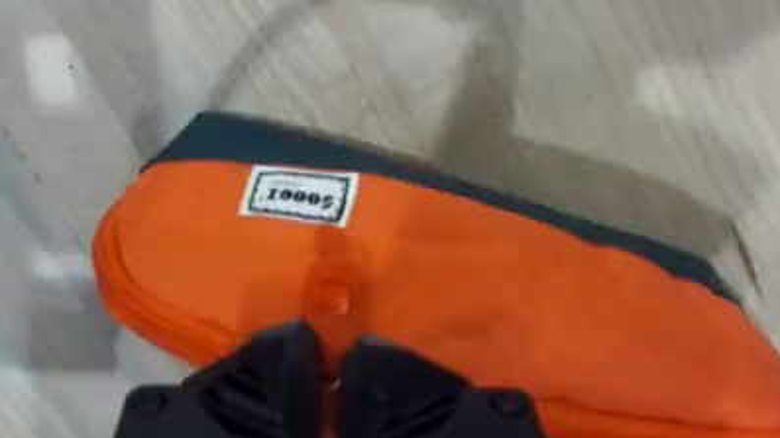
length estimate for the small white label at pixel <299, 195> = 3.5 cm.
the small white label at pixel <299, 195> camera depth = 23.8 cm.
